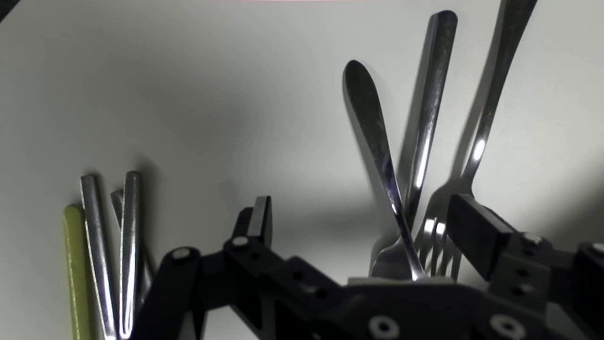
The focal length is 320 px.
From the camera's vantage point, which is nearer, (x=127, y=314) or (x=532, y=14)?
(x=532, y=14)

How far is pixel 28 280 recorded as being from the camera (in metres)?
0.21

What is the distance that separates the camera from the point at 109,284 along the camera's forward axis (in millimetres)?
206

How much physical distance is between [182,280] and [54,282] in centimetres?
17.6

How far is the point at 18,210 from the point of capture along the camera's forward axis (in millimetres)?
208

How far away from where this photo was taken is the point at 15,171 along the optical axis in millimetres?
206

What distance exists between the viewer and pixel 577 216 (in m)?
0.18

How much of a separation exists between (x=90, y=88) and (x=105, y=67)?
0.02 metres

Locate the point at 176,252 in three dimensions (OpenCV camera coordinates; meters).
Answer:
(-0.040, 0.028, 0.108)

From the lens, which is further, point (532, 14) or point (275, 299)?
point (532, 14)

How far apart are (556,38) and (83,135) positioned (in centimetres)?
28.0

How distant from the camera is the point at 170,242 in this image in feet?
0.67

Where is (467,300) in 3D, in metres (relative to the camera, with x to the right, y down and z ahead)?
(0.043, 0.033, 0.081)

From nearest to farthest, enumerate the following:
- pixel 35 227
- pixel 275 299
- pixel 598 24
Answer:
pixel 275 299
pixel 598 24
pixel 35 227

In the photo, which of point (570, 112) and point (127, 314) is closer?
point (570, 112)

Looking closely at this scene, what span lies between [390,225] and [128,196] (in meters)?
0.16

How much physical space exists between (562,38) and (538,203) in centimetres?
9.2

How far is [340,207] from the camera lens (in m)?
0.19

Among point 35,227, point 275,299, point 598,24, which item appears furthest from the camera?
point 35,227

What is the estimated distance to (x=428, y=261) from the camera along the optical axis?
19.0cm

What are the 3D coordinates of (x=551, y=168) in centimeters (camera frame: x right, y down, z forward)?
(14.4, 0.0, 18.3)

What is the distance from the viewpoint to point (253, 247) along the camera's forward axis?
110 mm

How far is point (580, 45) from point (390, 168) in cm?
12.1
